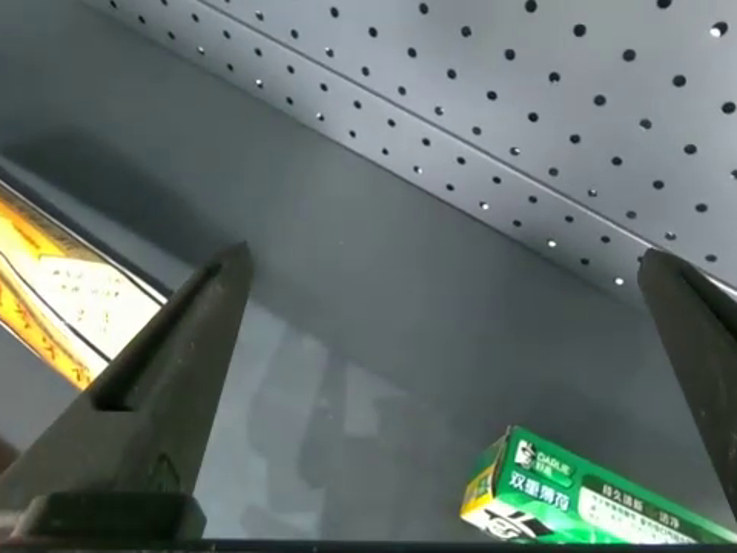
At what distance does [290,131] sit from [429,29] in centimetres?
13.2

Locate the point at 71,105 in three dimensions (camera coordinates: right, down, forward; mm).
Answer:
(-206, -120, 371)

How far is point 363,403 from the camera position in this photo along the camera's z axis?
0.877ft

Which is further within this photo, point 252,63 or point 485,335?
point 252,63

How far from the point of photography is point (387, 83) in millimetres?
301

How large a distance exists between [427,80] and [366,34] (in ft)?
0.142

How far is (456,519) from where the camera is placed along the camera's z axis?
241 mm

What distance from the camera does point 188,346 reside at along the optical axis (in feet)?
0.308

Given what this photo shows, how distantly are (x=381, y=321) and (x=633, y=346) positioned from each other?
15.8cm

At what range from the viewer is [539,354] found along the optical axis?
11.51 inches

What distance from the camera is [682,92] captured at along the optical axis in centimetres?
21.5

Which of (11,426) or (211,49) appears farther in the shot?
(211,49)

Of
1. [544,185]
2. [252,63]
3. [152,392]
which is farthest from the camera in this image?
[252,63]

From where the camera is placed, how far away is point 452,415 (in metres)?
0.270

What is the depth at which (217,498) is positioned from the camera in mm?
229

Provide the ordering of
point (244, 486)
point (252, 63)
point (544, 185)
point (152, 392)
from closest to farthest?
1. point (152, 392)
2. point (244, 486)
3. point (544, 185)
4. point (252, 63)

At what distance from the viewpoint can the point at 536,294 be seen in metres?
0.312

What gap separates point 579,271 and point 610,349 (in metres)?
0.054

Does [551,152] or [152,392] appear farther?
[551,152]

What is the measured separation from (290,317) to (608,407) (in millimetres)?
190

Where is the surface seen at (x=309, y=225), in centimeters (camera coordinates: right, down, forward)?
(-3.6, -3.2, 32.3)

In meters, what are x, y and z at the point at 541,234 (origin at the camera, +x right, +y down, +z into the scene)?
(0.111, -0.027, 0.315)

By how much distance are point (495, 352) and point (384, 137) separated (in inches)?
6.09
